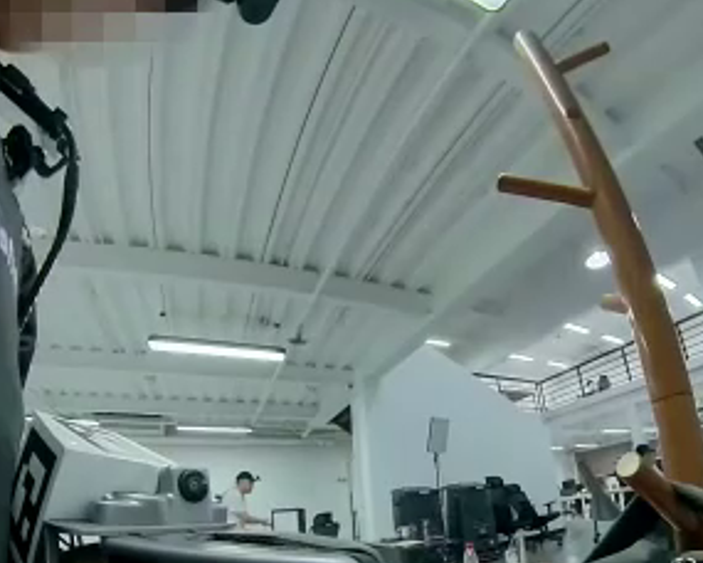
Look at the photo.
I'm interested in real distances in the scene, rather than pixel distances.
dist the spot at [302, 104] to the spot at [373, 156]?
0.46 meters
I need the actual distance from the spot at [201, 137] to the spot at [201, 191], not the on-screen one.
0.38 meters
Depth to the spot at [213, 122], please.
1.90 meters
In this picture, how far from the camera is the spot at [353, 72]?
1.71 meters
What's the depth to the spot at [373, 156]?
2.10 meters
